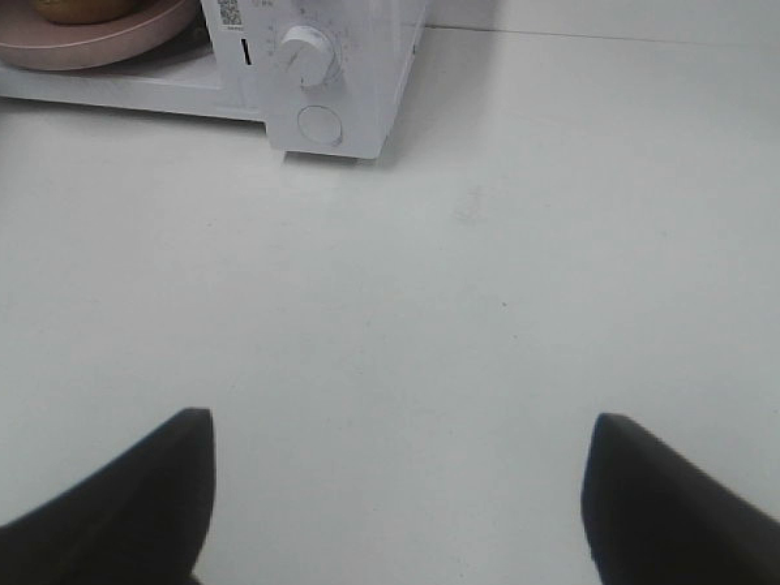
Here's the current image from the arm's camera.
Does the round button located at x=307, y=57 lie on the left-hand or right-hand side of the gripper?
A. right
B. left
B
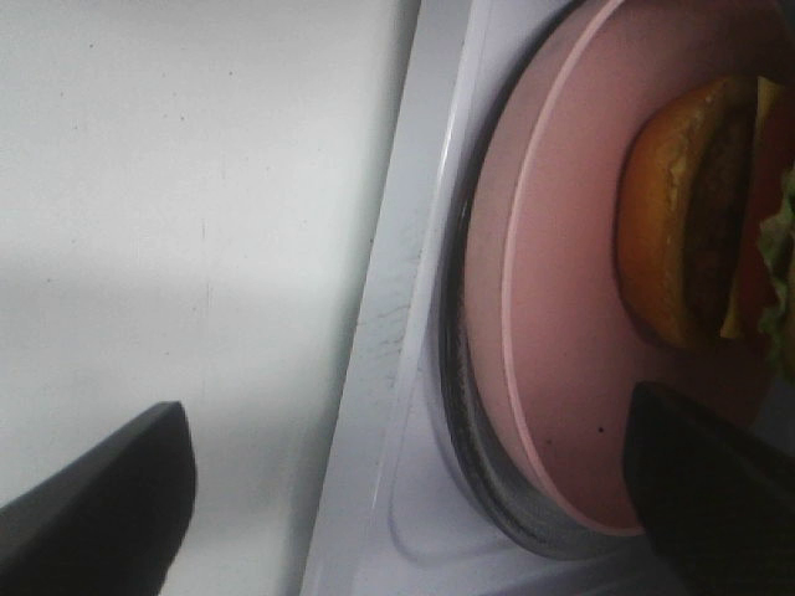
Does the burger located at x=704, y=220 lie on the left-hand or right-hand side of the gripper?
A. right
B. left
A
